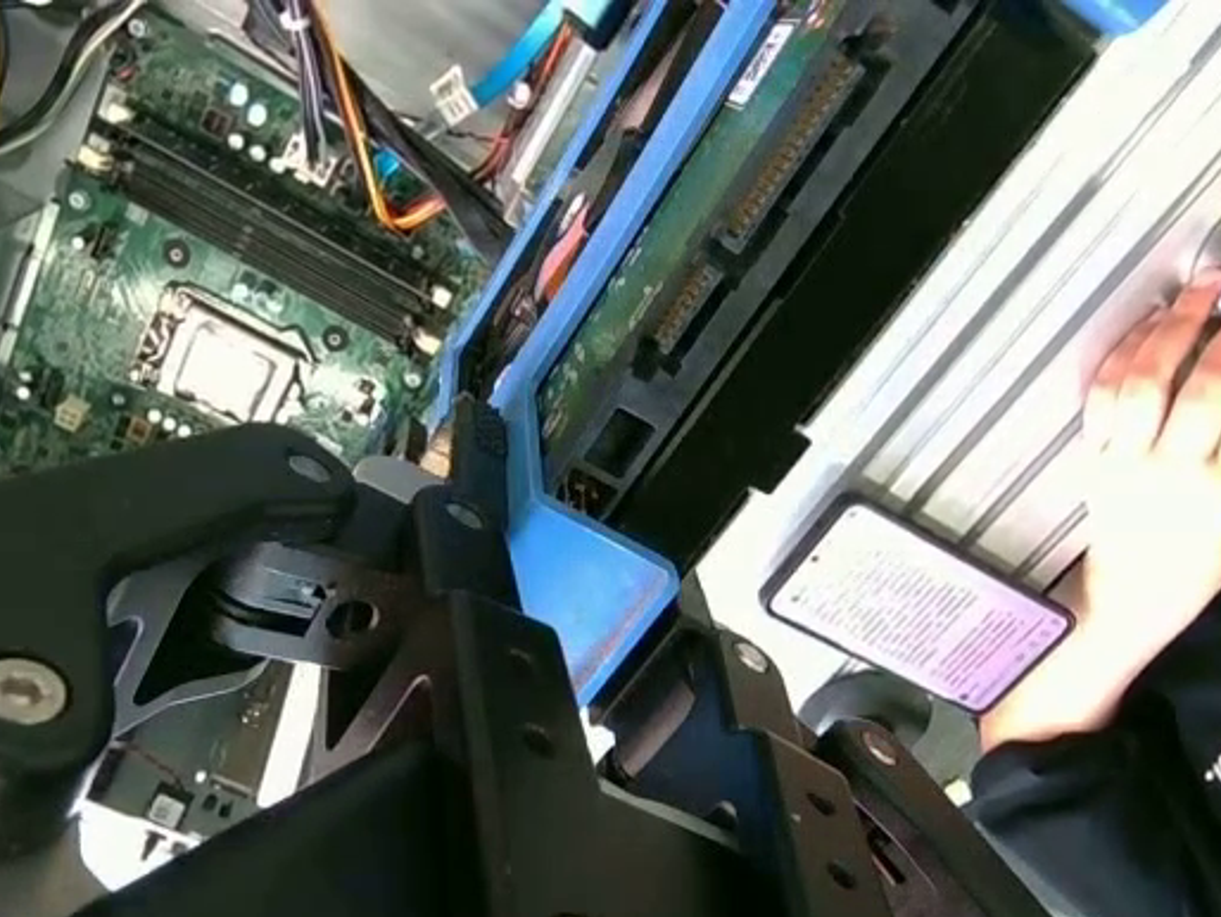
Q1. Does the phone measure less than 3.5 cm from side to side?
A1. no

